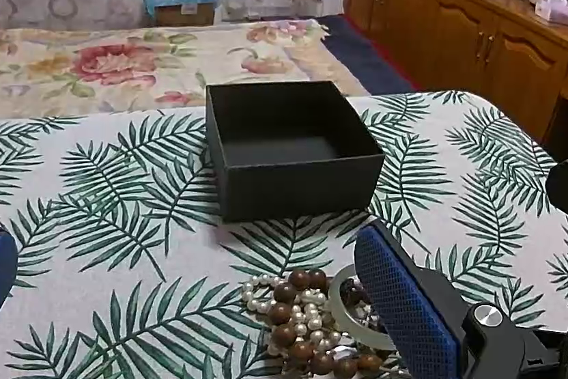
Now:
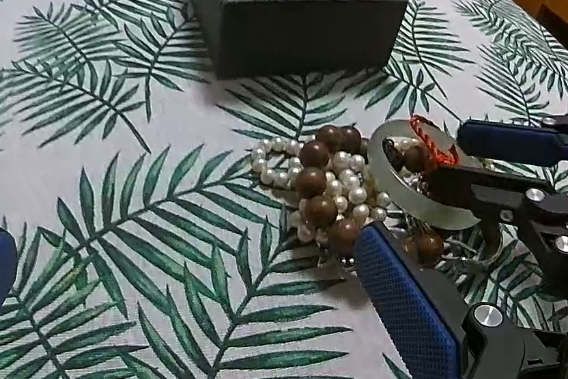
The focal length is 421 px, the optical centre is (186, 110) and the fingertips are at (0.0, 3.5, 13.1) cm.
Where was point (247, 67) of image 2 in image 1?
[248, 214]
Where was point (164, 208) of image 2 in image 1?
[173, 325]
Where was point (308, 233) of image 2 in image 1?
[275, 349]
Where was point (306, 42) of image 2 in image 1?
[297, 194]
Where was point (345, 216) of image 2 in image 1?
[303, 338]
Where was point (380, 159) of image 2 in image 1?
[336, 299]
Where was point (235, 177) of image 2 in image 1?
[228, 304]
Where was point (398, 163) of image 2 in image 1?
[355, 298]
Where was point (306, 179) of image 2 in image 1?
[275, 312]
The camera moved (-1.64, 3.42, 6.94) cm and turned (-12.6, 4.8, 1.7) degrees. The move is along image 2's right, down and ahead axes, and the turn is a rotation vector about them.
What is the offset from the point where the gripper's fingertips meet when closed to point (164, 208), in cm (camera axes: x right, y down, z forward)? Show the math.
In image 1: (173, 325)
Lens distortion: large, but it mostly cancels out here
With the camera's turn undone = (173, 325) rotated by (12.6, -4.8, -1.7) degrees = (144, 220)
Shift in x = 144 − 164 = -20 px
Pixels from centre = 144 − 186 = -42 px
Depth = (focal length × move right − pixels from centre × move ahead) ÷ shift = (421 × (-1.64) − (-42) × 6.94) ÷ (-20) = (-690.44 − (-291.48)) ÷ (-20) = -398.96 ÷ (-20) = 19.9 cm
Right of the camera = (x − centre x) × depth ÷ focal length = (164 − 186) × 19.9 ÷ 421 = -1.0 cm
Down from the camera = (y − centre y) × depth ÷ focal length = (208 − 110) × 19.9 ÷ 421 = 4.6 cm
From the fingertips = (right, down, depth) − fingertips = (-1.0, 4.6, 19.9) − (0.0, 3.5, 13.1) = (-1.0, 1.1, 6.8) cm
Is that point where the fingertips would close? no
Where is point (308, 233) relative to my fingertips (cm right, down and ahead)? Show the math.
In image 1: (275, 349)
Lens distortion: too large to triangulate
Depth ≈ 17.0 cm
Right of the camera ≈ 5.2 cm
Down from the camera ≈ 5.3 cm
From the fingertips = (right, down, depth) − fingertips = (5.2, 5.3, 17.0) − (0.0, 3.5, 13.1) = (5.2, 1.8, 3.9) cm
Is that point where the fingertips would close? no
